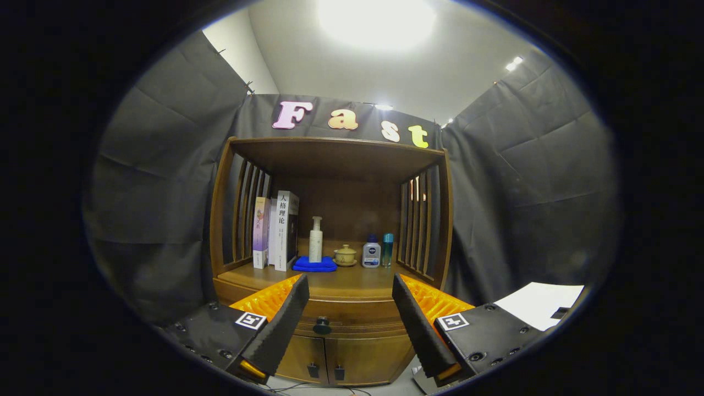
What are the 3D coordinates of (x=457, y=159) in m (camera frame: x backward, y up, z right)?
(-1.225, 0.413, 0.800)

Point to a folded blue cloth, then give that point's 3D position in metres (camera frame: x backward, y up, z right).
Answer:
[314, 265], at (-0.502, -0.206, -0.125)

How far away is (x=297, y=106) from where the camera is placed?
128.4 centimetres

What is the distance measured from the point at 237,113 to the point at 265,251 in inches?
49.34

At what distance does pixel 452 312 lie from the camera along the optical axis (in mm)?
76

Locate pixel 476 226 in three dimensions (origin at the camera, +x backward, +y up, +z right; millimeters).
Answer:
(-912, -146, 720)

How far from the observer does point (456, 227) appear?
1001 millimetres

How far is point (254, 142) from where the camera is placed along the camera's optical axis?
355 millimetres

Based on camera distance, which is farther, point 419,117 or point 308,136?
point 419,117

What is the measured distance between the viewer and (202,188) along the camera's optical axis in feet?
2.298

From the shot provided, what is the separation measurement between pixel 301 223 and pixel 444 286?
543 mm

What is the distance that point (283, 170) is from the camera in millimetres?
595

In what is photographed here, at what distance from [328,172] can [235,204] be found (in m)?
0.327

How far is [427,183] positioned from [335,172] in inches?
11.93

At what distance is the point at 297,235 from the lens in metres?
0.632

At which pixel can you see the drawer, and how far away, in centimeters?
[352,314], 30.3 centimeters

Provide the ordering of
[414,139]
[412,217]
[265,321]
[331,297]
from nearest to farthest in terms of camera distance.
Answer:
[265,321] → [331,297] → [412,217] → [414,139]

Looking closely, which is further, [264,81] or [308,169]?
[264,81]

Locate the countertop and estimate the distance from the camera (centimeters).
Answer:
(352,283), 42.5 centimeters

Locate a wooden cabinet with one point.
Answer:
[330,341]

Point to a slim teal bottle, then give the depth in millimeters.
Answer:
(388, 249), 599 millimeters

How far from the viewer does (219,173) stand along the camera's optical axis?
322 mm

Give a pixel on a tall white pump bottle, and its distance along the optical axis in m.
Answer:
(315, 240), 0.565 m
